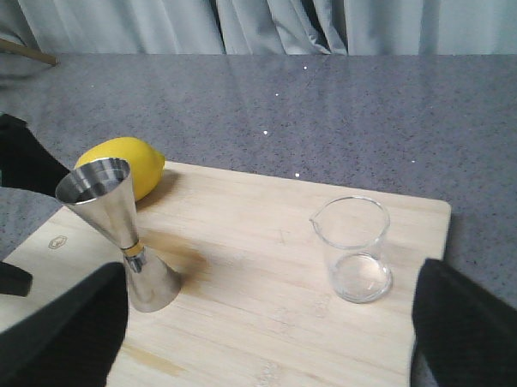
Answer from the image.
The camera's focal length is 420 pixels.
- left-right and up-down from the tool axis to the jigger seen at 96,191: left 11.9 centimeters, down 3.7 centimeters
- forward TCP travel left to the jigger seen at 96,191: 16.2 centimeters
